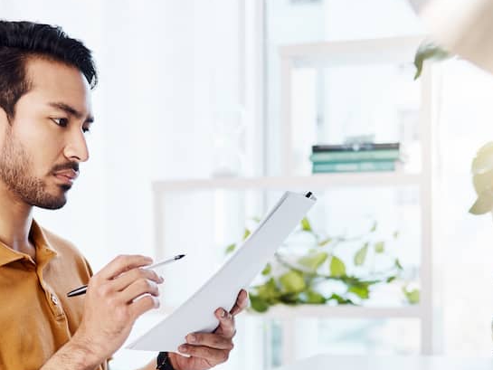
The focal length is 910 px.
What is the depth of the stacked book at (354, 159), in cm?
257.6
